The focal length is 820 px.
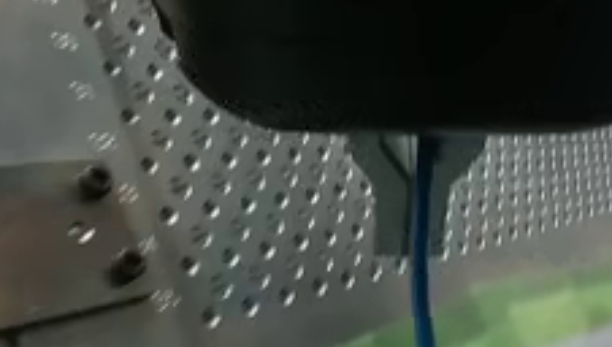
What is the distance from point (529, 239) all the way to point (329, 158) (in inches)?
6.55

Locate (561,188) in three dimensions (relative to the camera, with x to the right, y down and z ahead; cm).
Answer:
(17.3, 1.0, 55.0)

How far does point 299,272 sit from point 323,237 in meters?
0.03

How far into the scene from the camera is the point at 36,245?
0.816 feet

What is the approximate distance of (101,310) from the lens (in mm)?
256

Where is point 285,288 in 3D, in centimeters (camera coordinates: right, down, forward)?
(-0.8, 4.5, 31.9)

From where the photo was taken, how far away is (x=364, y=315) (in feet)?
1.12

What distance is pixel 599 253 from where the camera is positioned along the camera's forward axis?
0.55 metres

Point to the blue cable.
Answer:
(426, 329)

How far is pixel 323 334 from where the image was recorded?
32.1 centimetres

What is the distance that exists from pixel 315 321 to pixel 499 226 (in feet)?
0.59

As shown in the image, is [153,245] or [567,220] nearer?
[153,245]

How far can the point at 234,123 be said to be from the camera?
342 millimetres

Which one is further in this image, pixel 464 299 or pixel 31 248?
pixel 464 299

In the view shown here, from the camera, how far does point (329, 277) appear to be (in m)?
0.34

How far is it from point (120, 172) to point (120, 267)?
0.04m

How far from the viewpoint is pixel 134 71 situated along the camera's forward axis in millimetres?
316

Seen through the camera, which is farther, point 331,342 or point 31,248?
point 331,342
